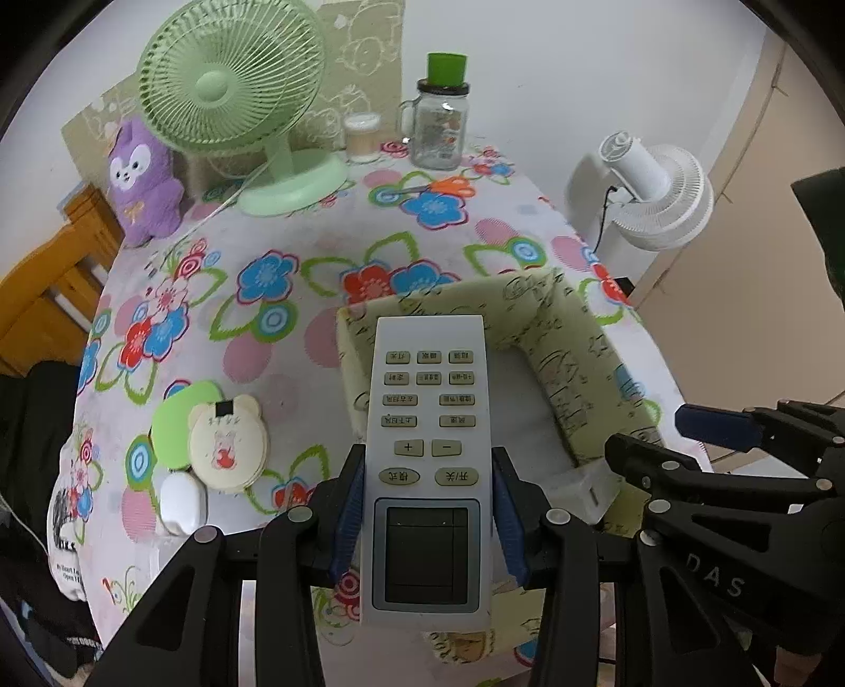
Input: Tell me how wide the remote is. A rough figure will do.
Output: 42mm, roughly.
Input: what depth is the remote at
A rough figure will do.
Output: Looks like 95mm.
